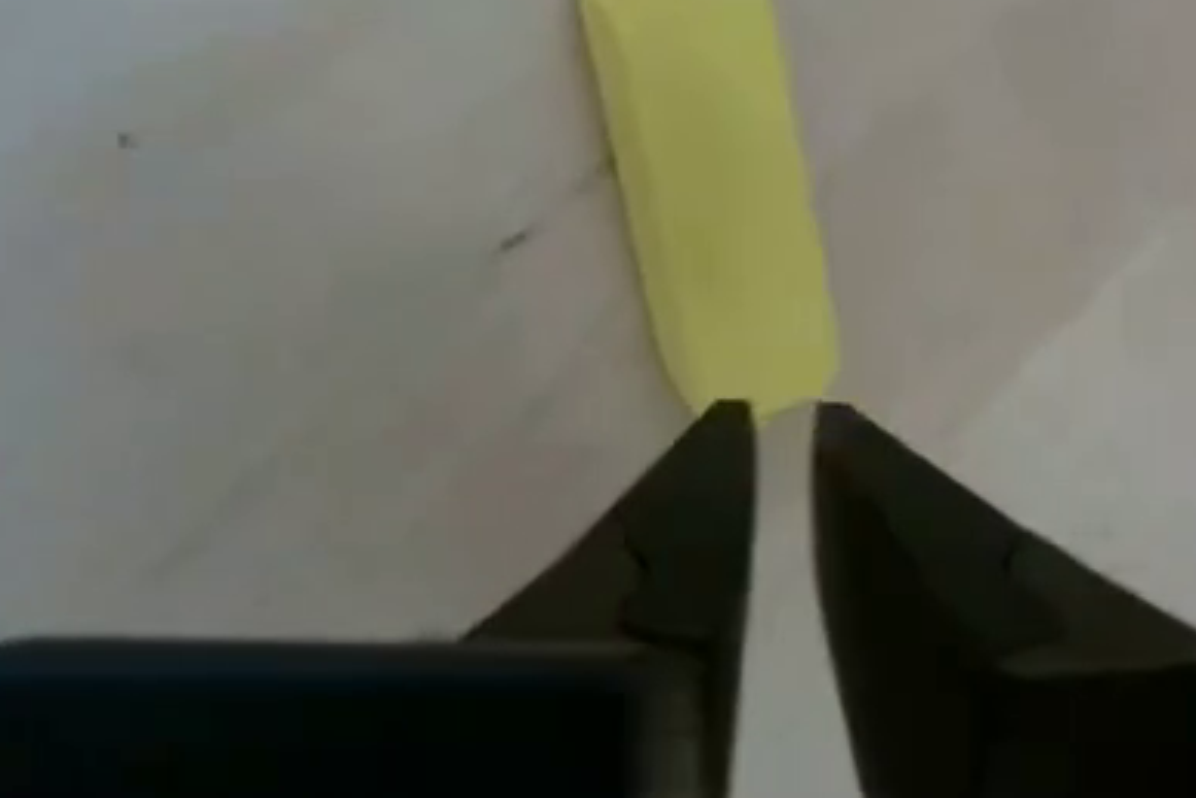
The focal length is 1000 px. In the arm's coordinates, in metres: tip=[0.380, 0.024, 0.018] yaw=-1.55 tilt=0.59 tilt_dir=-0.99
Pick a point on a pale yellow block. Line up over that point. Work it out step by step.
Pale yellow block: pixel (678, 13)
Spot straight below the gripper: (665, 407)
Gap right in the image ≈ -0.002 m
Gap up in the image ≈ 0.049 m
Image right, in the arm's axes = (cos(yaw), sin(yaw)) = (cos(-1.55), sin(-1.55)) = (0.021, -1.000)
Image up, in the arm's axes = (-sin(yaw), cos(yaw)) = (1.000, 0.021)
Move = gap right × image right + gap up × image up = -0.002 × (0.021, -1.000) + 0.049 × (1.000, 0.021) = (0.049, 0.003) m
Goal = tip + move = (0.380, 0.024) + (0.049, 0.003) = (0.429, 0.027) m
Length of the move = √(0.049² + 0.003²) = 0.049 m
Lined up before moving (within 0.02 m)? 0.049 ≥ 0.02, so no
